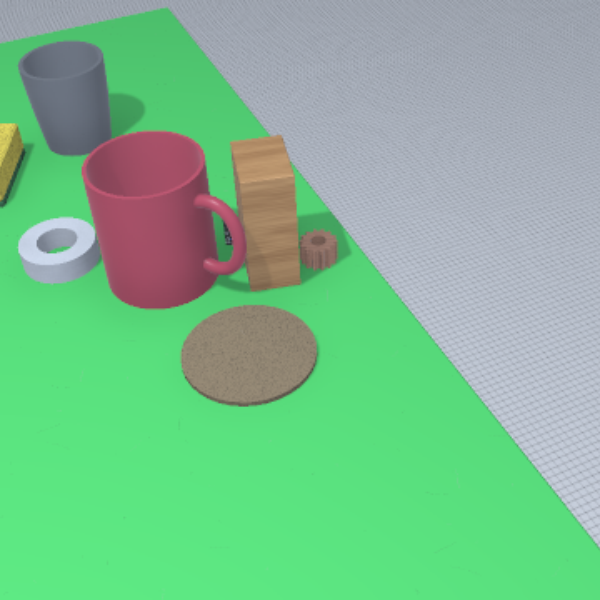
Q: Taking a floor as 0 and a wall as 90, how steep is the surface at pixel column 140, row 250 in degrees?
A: 90
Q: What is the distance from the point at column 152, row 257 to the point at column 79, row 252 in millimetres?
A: 88
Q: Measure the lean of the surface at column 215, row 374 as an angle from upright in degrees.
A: 90
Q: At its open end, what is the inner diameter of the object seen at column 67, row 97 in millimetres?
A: 68
